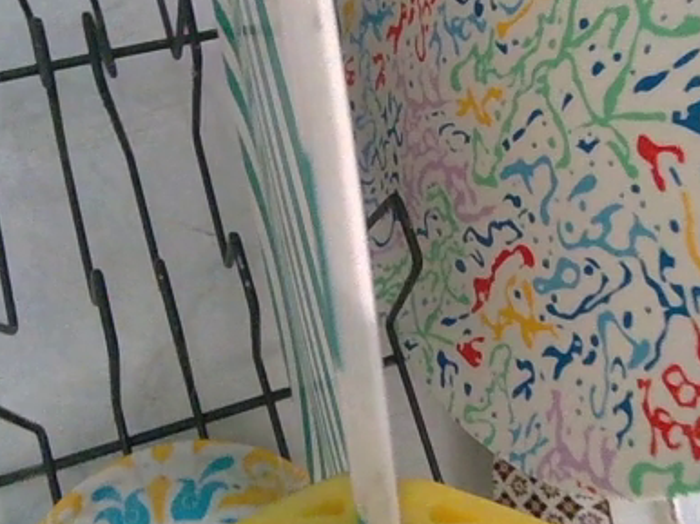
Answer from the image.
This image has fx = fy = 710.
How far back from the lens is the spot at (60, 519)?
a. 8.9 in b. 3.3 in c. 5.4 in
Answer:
a
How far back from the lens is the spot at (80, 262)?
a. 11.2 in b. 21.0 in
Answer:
a
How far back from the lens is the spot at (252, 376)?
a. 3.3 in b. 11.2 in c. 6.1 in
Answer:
b
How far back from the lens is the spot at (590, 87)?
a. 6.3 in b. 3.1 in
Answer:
a
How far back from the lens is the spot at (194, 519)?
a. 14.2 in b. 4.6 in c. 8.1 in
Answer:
c
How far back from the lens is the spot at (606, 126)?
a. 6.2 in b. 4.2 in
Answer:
a
